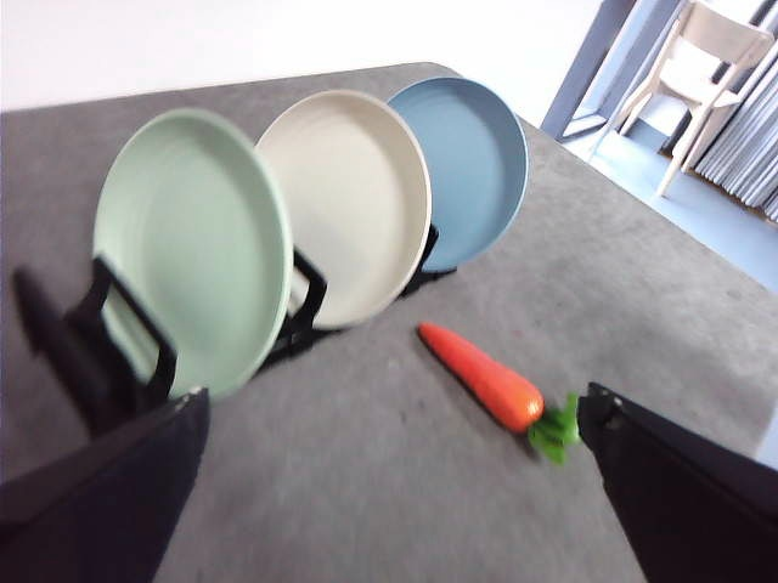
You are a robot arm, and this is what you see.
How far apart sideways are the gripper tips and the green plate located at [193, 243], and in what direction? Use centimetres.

15.4 centimetres left, roughly.

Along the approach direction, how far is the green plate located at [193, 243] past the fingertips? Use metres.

About 0.289 metres along the axis.

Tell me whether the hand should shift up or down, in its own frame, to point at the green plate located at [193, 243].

It's down in the gripper's frame.

